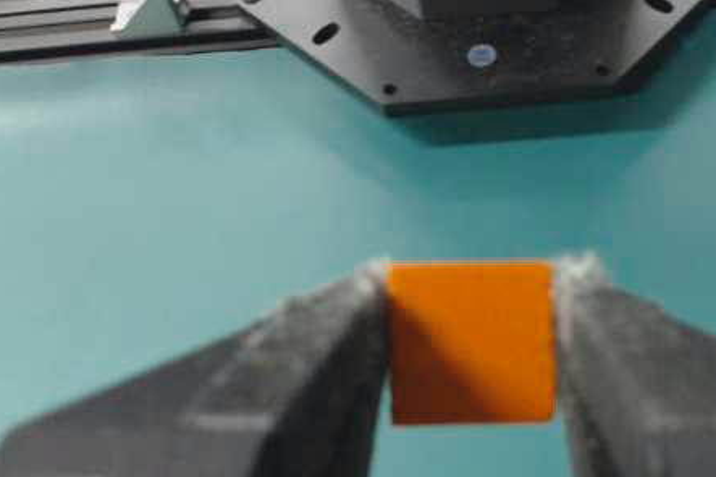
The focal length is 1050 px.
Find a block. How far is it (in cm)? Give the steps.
Location: (472, 345)
Opposite edges: (470, 262), (473, 422)
Span in the image = sqrt((473 - 470)^2 + (422 - 262)^2) = 160 px
True span: about 2.4 cm
Depth = focal length * true span / span in the image = 1050 * 2.4 / 160 = 15.8 cm
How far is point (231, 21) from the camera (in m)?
0.44
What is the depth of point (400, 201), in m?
0.40
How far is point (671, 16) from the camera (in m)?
0.41
